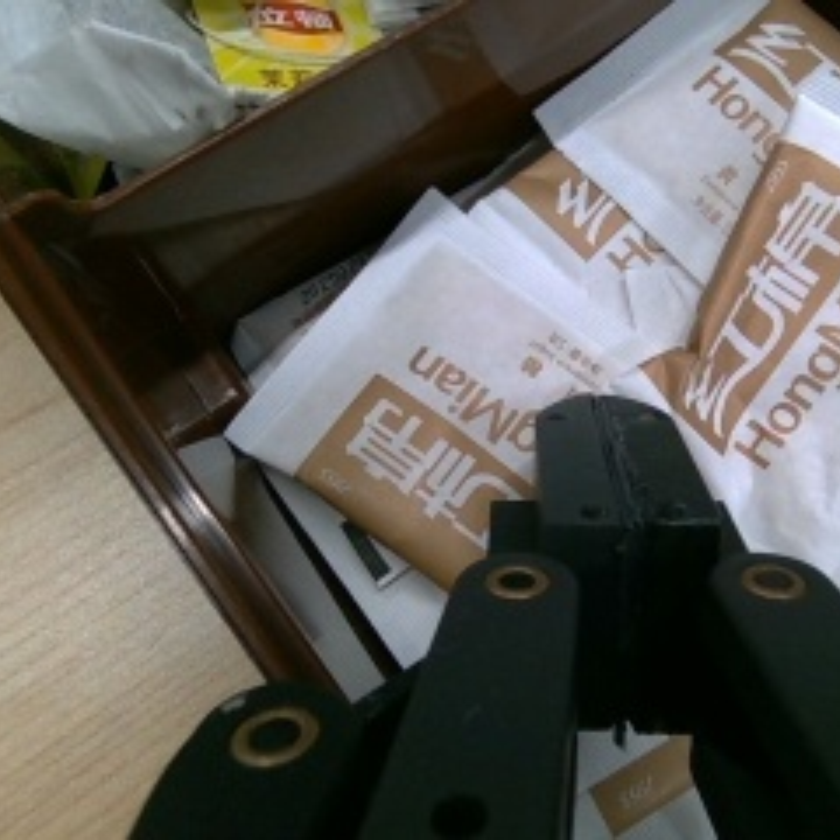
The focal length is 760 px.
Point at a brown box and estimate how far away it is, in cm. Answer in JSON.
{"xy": [131, 271], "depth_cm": 9.3}
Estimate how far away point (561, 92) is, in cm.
12.2
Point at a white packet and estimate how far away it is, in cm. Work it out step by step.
Position in the image: (456, 341)
Endpoints: (340, 507), (539, 267)
Apparent span = sqrt((539 - 340)^2 + (507 - 267)^2) = 312 px
Real span: about 4.7 cm
Distance = focal length * real span / apparent span = 760 * 4.7 / 312 = 11.4 cm
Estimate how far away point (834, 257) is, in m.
0.11
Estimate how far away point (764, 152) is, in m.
0.12
